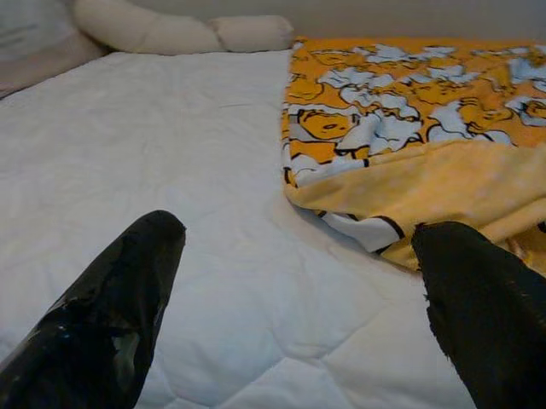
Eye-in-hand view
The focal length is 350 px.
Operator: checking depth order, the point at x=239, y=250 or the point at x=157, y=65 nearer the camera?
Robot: The point at x=239, y=250 is nearer the lens.
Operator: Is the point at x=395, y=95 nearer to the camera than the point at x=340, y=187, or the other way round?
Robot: The point at x=340, y=187 is nearer the lens.
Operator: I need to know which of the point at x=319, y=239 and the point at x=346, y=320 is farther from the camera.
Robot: The point at x=319, y=239 is further away.
